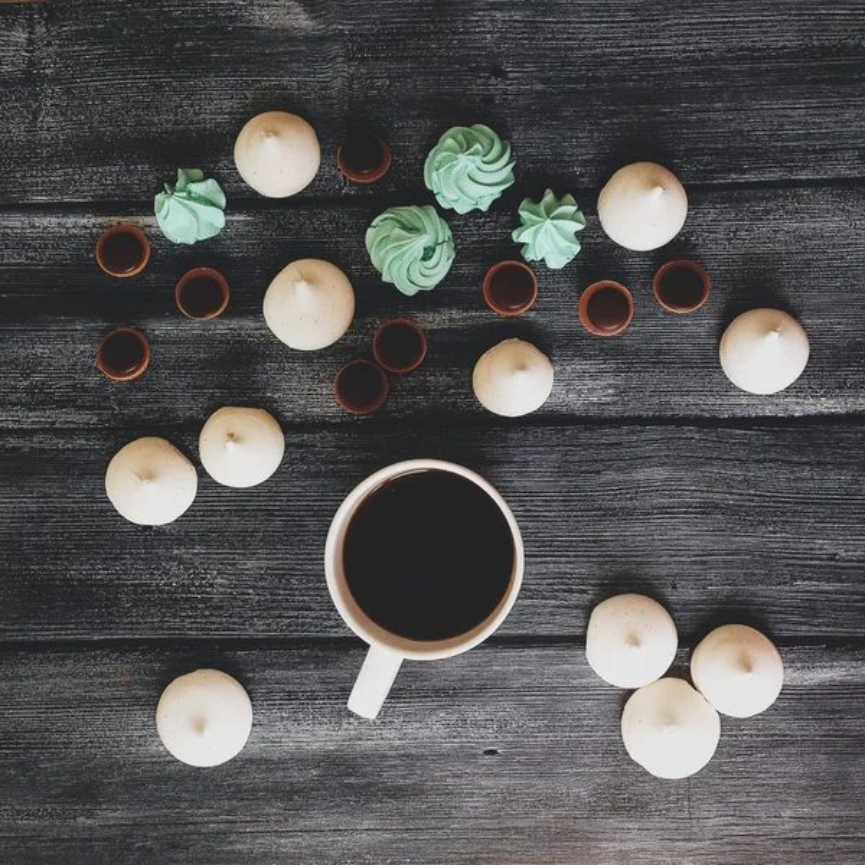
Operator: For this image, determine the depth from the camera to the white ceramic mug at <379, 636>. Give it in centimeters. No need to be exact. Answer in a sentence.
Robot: The white ceramic mug at <379, 636> has a depth from the camera of 58 cm.
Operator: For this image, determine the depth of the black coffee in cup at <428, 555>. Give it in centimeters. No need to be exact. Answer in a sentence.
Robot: The black coffee in cup at <428, 555> has a depth from the camera of 60 cm.
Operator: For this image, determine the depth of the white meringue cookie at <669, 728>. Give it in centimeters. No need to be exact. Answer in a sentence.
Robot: The white meringue cookie at <669, 728> has a depth from the camera of 61 cm.
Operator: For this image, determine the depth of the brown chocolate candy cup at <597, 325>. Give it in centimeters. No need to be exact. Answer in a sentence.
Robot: The brown chocolate candy cup at <597, 325> has a depth from the camera of 62 cm.
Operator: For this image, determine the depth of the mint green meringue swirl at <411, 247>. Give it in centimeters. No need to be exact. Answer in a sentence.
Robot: The mint green meringue swirl at <411, 247> has a depth from the camera of 61 cm.
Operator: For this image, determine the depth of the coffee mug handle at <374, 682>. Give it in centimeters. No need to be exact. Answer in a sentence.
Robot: The coffee mug handle at <374, 682> has a depth from the camera of 58 cm.
